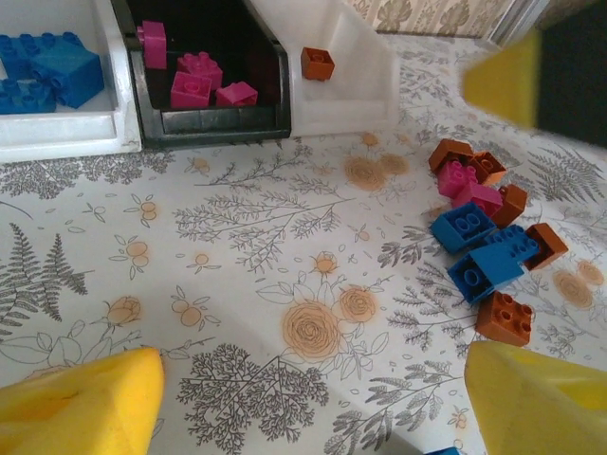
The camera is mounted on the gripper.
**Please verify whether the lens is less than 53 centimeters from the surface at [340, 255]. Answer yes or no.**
yes

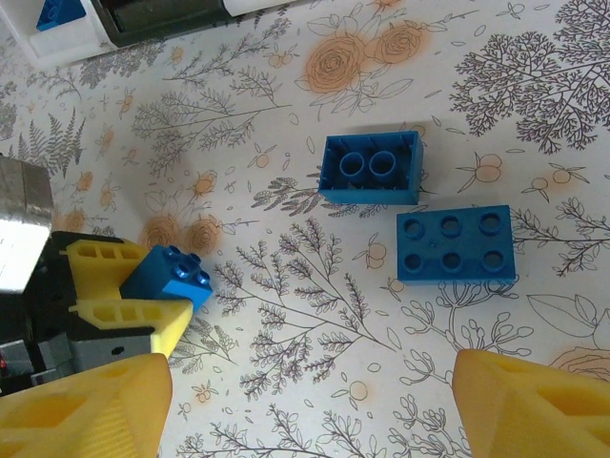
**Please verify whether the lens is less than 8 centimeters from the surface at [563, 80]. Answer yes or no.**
no

